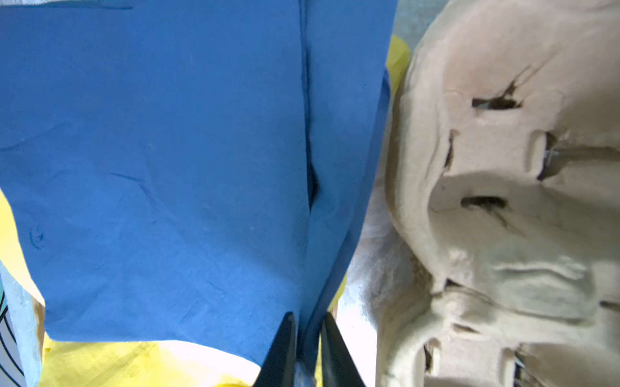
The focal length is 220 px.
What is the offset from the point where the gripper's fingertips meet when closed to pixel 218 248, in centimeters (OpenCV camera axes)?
(-5.0, -2.4, 3.1)

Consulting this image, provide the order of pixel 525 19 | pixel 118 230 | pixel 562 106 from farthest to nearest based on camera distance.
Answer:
1. pixel 118 230
2. pixel 562 106
3. pixel 525 19

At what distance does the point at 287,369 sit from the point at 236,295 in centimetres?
7.4

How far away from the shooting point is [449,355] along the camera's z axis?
0.125m

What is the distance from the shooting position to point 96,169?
0.127 meters

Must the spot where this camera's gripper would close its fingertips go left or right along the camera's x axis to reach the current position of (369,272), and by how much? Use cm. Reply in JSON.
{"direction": "right", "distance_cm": 4.3}

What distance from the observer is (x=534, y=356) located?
0.109m

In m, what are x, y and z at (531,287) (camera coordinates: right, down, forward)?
(0.082, 0.030, 0.078)

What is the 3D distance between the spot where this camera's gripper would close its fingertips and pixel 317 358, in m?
0.024

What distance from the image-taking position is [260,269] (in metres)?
0.123

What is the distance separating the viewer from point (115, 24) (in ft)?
0.366

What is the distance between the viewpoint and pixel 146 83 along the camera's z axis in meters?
0.115

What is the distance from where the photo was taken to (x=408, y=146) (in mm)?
79

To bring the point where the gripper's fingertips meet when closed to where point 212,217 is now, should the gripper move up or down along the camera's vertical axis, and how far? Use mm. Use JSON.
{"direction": "up", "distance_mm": 41}

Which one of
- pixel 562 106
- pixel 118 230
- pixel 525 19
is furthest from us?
pixel 118 230

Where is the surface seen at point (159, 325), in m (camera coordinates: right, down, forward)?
(-0.097, 0.079, 0.144)

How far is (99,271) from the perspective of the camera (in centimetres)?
13.8

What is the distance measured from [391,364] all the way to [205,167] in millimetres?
124

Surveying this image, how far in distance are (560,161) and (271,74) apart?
14.1cm

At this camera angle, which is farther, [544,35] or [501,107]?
[501,107]

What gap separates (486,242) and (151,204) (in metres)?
0.170

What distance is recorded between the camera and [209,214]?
0.401 ft

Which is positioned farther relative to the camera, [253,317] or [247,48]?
[253,317]

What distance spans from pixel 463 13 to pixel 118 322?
0.235 m

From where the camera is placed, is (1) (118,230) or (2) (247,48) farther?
(1) (118,230)

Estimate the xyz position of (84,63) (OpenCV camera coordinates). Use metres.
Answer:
(-0.118, -0.068, 0.116)

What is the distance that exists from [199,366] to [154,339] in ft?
0.118
